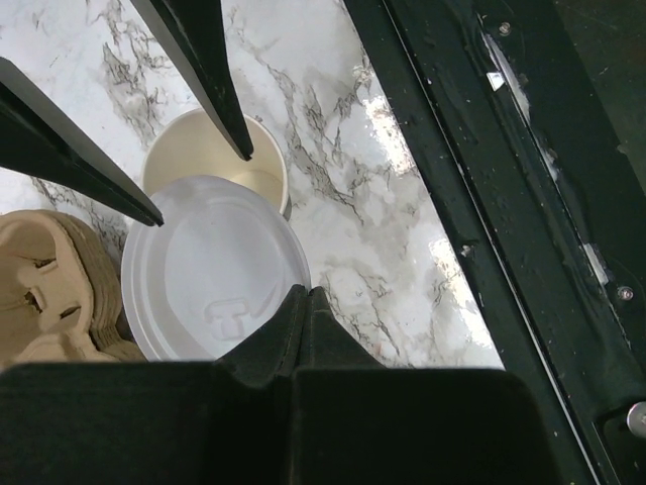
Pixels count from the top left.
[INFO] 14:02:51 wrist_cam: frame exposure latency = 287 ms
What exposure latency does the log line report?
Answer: The log line reports an exposure latency of 287 ms.
Determine whether point x=629, y=74 or point x=152, y=159 is closer to the camera.
Answer: point x=152, y=159
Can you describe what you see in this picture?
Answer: A dark gripper is over a marble-patterned surface with a white plastic lid, a cream-coloured cup and a stack of brown moulded-pulp carriers.
camera distance: point x=319, y=278 less than point x=86, y=274?
Answer: nope
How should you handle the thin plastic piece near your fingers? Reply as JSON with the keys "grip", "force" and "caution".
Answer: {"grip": "pinch it by the rim", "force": "light", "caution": "avoid bending or cracking the thin plastic"}
How much farther away does point x=566, y=382 sit than the round white plastic lid at x=202, y=263 in inches? Number only.
Answer: 6.1
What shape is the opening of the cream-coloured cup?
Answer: The cup's opening is round.
